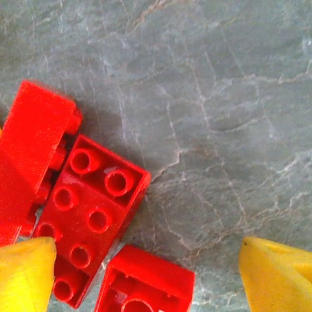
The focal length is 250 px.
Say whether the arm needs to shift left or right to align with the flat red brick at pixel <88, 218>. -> left
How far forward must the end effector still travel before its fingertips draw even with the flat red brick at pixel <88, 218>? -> 0.6cm
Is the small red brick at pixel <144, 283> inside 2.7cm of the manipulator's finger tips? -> yes
